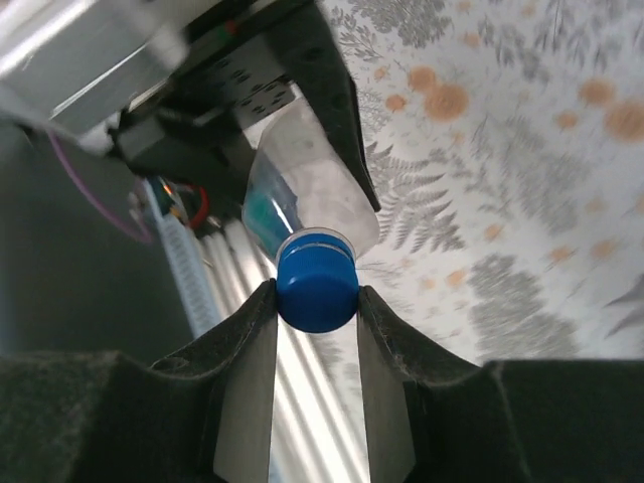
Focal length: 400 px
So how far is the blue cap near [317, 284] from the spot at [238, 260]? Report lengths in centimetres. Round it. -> Approx. 37 centimetres.
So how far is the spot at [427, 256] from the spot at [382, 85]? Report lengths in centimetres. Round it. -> Approx. 21 centimetres.
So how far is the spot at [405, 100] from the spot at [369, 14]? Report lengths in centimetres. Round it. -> Approx. 13 centimetres.
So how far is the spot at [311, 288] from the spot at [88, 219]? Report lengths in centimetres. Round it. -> Approx. 57 centimetres.
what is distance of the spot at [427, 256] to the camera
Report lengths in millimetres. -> Approx. 411 millimetres.
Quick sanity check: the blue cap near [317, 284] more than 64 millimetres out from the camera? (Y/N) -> Y.
